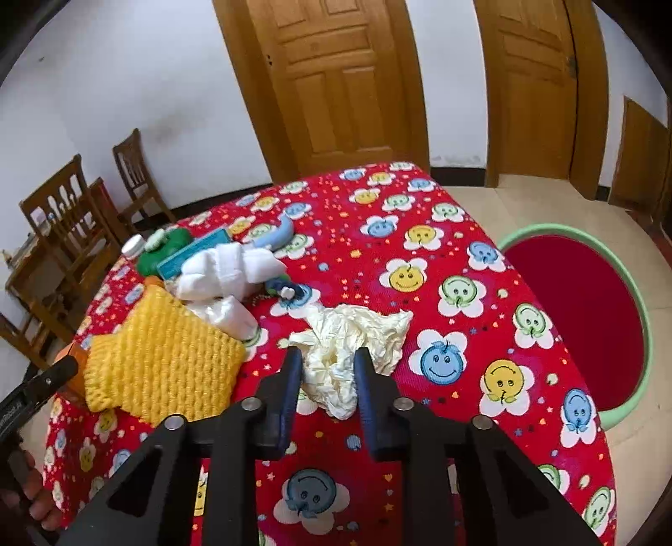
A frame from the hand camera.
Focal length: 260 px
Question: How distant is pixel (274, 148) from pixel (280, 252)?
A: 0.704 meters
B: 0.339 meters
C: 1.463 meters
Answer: C

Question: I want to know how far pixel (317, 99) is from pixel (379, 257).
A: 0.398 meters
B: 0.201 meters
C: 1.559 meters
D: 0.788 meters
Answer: C

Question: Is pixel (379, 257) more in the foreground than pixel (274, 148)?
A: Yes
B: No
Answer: A

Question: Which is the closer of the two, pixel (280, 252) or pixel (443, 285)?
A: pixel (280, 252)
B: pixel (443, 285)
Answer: B

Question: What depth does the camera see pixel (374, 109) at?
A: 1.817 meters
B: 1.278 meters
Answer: B

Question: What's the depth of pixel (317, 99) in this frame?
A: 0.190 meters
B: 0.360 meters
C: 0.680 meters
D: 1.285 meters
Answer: D

